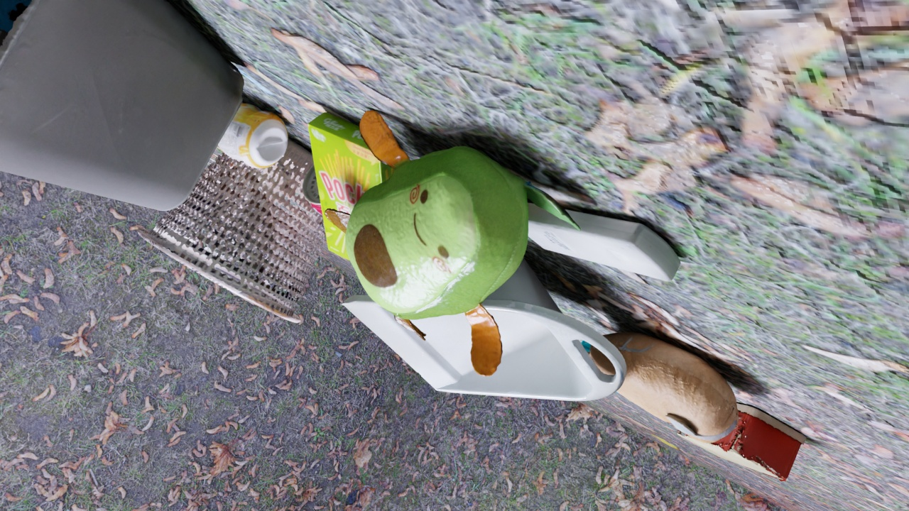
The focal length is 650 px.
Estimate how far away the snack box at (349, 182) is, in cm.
61.9
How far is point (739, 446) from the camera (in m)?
0.84
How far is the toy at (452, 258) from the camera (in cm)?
51.3
